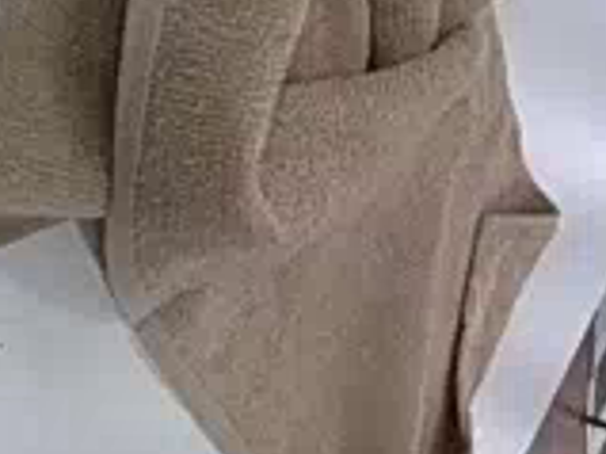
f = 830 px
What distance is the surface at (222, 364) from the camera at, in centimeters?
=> Maybe 32.2 centimeters.
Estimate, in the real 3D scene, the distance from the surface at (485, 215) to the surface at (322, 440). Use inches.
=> Close to 6.9 inches.
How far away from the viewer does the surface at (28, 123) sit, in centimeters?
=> It's about 21.0 centimeters away.
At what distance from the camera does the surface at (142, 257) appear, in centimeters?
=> The surface at (142, 257) sits about 25.1 centimeters away.
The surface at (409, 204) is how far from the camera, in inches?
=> 15.8 inches from the camera.
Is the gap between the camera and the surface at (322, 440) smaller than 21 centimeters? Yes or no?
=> no
